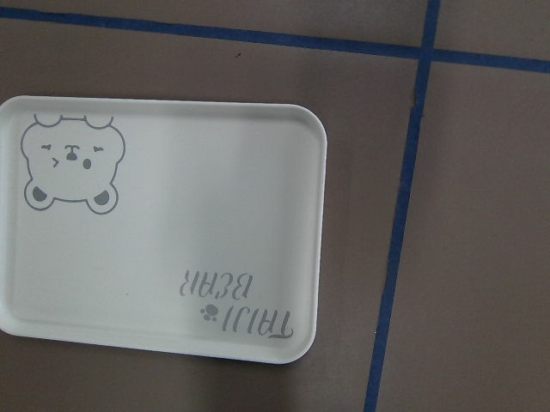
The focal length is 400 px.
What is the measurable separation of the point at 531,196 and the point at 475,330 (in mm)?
122

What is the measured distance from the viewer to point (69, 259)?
14.58 inches

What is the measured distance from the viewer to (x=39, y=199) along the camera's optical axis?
37.2 cm

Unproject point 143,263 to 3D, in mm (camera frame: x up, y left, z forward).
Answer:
(-53, 122, 363)

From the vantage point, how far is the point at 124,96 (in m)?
0.362

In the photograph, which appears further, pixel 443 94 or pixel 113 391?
pixel 113 391

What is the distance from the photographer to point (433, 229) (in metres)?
0.336

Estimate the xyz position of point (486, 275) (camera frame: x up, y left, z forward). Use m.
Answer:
(-0.060, -0.177, 0.333)

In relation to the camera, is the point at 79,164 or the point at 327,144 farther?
the point at 79,164

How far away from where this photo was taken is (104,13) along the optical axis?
36.3cm

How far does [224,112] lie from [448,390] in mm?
307

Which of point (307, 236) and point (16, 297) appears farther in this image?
point (16, 297)

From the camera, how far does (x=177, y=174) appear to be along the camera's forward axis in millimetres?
357

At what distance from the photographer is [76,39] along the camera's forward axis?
367mm

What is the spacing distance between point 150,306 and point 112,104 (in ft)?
0.616

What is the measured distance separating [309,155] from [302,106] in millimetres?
43

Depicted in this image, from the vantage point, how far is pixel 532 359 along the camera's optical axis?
1.084 ft

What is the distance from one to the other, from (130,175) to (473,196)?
300 mm

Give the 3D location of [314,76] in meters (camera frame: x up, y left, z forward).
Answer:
(0.111, -0.034, 0.343)

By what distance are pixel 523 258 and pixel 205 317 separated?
0.276 m

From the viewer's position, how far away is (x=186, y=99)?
35.6cm
